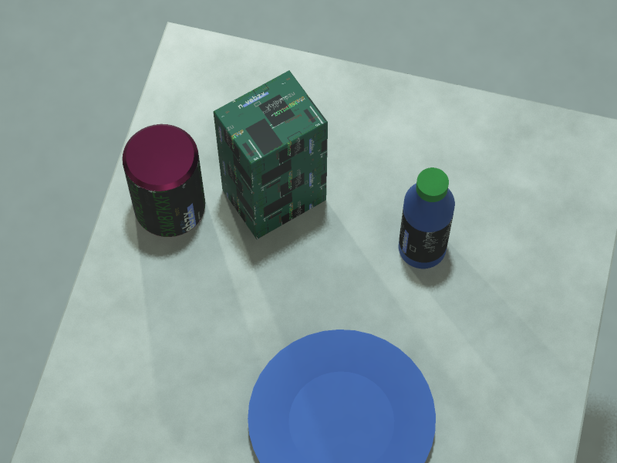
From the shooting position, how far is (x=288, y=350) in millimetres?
1423

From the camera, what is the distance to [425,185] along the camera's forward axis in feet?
4.463

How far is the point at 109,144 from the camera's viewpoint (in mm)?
2320

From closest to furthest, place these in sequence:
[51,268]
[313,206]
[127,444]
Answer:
1. [127,444]
2. [313,206]
3. [51,268]

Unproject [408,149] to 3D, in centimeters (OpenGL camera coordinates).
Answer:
(10.5, 8.7, -154.0)

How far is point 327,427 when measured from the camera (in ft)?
4.600

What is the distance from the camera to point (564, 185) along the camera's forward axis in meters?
1.521

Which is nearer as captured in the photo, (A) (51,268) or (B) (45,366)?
(B) (45,366)

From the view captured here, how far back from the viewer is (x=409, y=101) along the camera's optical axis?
156.6 centimetres

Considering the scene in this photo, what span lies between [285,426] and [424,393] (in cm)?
13.7

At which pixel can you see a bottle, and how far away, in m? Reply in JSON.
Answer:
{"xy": [426, 220], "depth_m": 1.386}

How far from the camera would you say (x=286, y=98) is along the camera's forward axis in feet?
4.528

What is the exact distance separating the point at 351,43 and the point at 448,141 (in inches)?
34.94

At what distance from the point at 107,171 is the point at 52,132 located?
0.117 metres

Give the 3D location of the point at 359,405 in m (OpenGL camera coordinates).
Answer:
(0.050, -0.168, -1.412)

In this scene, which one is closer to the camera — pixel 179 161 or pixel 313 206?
pixel 179 161

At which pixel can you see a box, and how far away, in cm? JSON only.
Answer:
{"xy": [272, 153], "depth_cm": 135.7}

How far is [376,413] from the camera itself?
1.408 m

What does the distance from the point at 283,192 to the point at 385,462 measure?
28.1 centimetres
